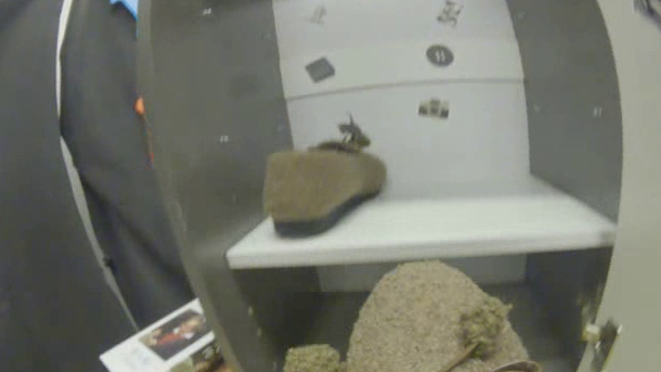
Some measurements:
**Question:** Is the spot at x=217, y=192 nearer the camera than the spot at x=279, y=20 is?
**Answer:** yes

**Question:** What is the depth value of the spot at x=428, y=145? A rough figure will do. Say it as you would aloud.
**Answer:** fifty centimetres

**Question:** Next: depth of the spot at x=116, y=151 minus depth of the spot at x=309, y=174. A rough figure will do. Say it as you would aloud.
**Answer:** forty-one centimetres

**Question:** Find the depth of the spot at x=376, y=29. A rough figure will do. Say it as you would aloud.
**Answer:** forty-eight centimetres

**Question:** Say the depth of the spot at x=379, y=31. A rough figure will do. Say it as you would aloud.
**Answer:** forty-eight centimetres

